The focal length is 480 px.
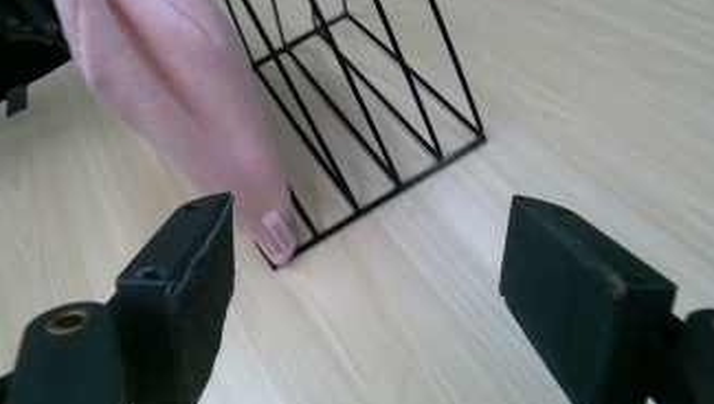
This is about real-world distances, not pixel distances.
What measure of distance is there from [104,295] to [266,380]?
13.7cm

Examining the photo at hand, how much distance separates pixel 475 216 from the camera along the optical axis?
0.289 metres

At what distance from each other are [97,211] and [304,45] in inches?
8.63

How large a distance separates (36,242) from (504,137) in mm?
353

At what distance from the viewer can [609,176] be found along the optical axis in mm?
286

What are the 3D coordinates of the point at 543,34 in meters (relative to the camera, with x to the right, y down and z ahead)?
(0.136, -0.124, 0.358)

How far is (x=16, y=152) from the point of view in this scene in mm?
419

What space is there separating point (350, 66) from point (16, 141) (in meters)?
0.325

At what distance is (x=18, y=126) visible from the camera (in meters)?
0.439

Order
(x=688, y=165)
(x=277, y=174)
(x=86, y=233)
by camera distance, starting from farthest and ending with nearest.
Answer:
(x=86, y=233) > (x=688, y=165) > (x=277, y=174)

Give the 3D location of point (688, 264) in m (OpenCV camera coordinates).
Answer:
(0.166, 0.031, 0.251)

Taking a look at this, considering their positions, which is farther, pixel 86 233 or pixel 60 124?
pixel 60 124

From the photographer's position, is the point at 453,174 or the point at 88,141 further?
the point at 88,141

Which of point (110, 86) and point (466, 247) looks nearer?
point (110, 86)

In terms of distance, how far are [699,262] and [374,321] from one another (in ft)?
0.545

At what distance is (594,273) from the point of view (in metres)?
0.075

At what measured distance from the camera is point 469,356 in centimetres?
24.8

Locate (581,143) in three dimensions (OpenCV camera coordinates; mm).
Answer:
(137, -36, 302)

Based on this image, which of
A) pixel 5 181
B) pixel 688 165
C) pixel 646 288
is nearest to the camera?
pixel 646 288

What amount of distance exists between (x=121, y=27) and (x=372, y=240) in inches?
6.99

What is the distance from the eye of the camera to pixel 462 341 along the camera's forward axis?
0.252 m

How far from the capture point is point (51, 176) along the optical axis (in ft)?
1.277

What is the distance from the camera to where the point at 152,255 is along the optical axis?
0.074 m
